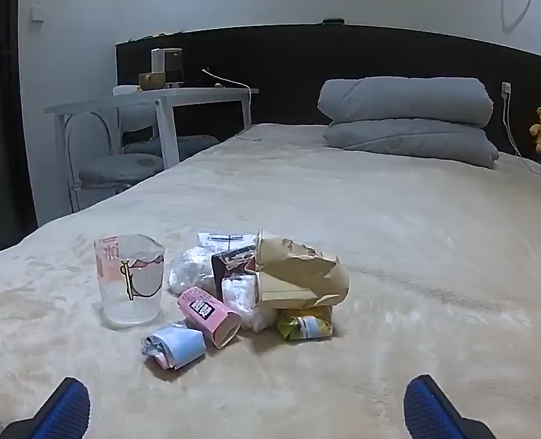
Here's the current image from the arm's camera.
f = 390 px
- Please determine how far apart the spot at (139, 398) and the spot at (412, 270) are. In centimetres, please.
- 35 cm
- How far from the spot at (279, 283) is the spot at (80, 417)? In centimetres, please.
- 24 cm
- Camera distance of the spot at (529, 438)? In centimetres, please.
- 21 cm
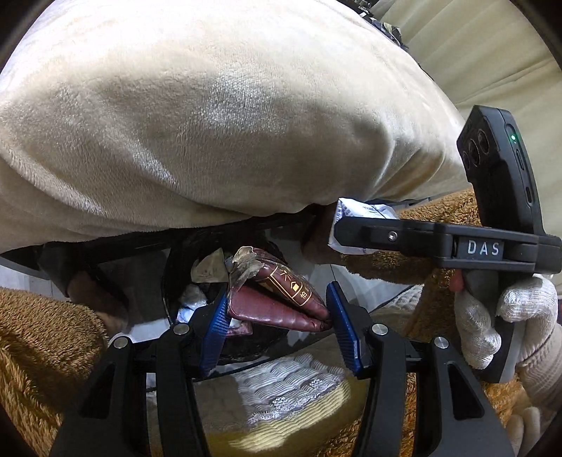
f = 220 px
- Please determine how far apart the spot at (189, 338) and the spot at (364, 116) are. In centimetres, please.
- 17 cm
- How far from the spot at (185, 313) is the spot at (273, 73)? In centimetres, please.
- 43 cm
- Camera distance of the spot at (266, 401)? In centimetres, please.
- 23 cm
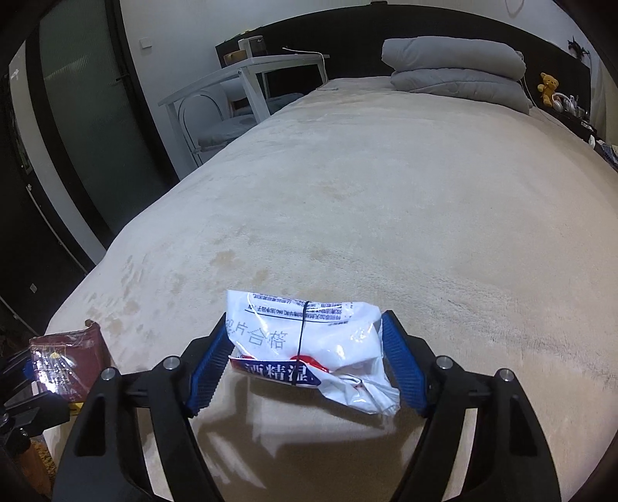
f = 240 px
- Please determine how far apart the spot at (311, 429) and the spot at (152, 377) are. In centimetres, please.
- 9 cm
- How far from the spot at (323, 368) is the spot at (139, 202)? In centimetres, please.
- 159 cm
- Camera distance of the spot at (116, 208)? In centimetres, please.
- 105 cm
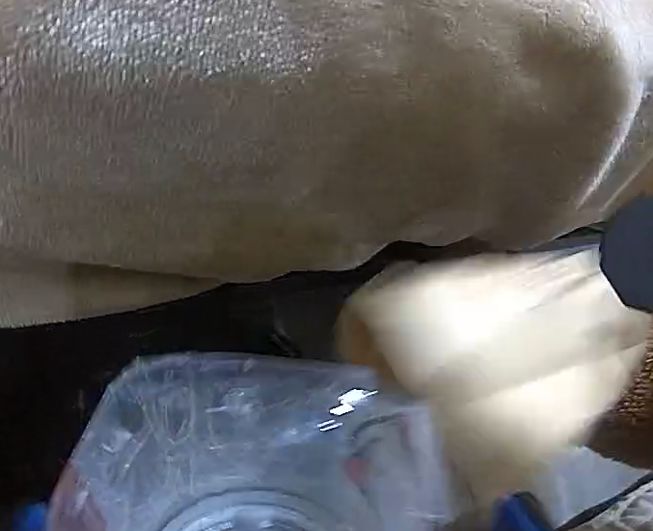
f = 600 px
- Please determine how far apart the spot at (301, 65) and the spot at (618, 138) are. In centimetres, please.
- 13 cm
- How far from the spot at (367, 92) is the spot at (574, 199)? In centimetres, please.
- 14 cm
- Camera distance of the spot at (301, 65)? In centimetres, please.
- 11 cm
